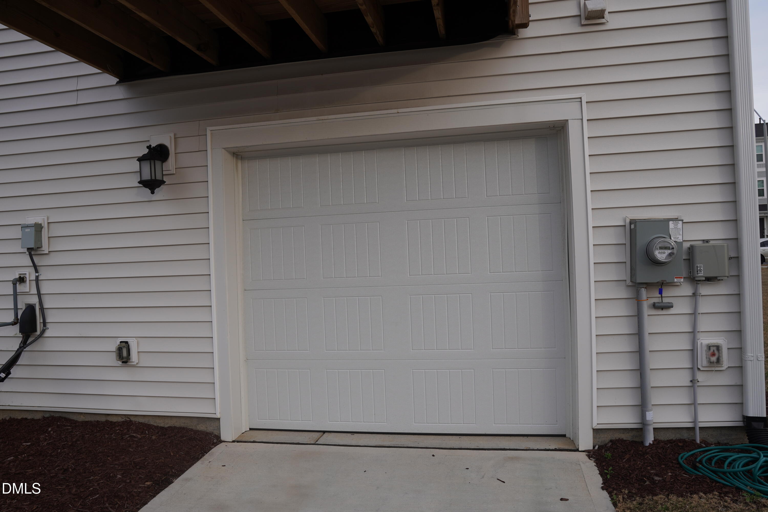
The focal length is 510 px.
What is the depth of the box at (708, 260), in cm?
317.8
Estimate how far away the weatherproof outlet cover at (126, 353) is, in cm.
388.6
